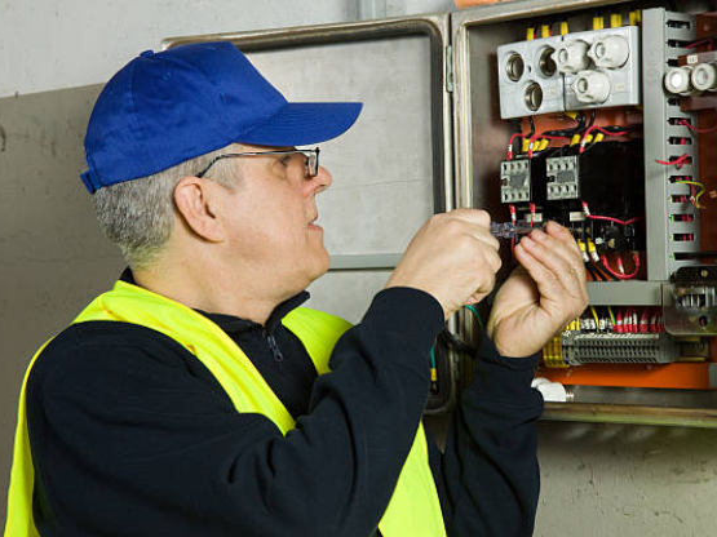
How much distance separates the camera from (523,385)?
1352mm

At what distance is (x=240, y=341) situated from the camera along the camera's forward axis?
1.23m

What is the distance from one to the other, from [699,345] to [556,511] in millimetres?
529

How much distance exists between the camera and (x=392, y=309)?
1.04m

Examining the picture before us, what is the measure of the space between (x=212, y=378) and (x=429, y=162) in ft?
2.58

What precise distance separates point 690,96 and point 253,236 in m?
0.83

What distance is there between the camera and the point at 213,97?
1.17 meters

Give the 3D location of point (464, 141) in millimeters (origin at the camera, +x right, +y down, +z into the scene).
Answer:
(193, -232, 1662)

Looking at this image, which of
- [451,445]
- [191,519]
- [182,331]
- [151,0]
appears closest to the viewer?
[191,519]

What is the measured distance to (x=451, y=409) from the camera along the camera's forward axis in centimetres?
172

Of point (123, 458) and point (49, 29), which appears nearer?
point (123, 458)

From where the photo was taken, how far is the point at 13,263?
250cm

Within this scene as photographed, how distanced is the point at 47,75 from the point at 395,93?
116 cm

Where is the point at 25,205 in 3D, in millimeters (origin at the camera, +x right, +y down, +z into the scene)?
(-911, -171, 2476)

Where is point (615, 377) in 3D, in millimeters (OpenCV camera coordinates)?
(478, 203, 1702)

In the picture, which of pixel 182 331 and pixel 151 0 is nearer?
pixel 182 331

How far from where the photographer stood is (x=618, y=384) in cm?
170

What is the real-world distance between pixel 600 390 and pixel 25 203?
5.29 ft

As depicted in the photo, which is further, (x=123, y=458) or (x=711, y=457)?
(x=711, y=457)

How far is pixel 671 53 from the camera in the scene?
157cm

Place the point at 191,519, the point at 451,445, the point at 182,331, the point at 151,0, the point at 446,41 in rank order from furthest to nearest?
the point at 151,0
the point at 446,41
the point at 451,445
the point at 182,331
the point at 191,519

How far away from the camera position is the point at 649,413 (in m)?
1.50

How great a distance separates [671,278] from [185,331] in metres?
0.86
